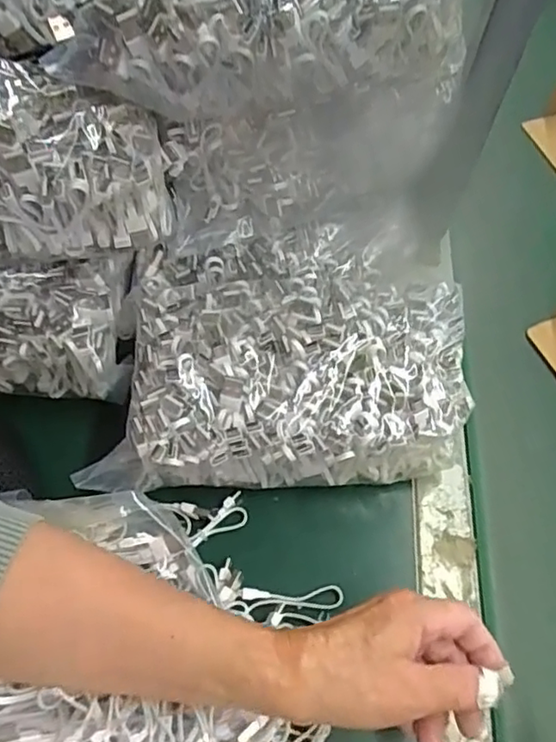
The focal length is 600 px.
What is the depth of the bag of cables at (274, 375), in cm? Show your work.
Edge pixels: (76, 474), (448, 461)
Physical span ≈ 26.3 cm
Span in pixels = √((448 - 76)² + (474 - 461)²) = 372 px
Distance = focal length · physical span / span in pixels = 600 · 26.3 / 372 = 42.4 cm
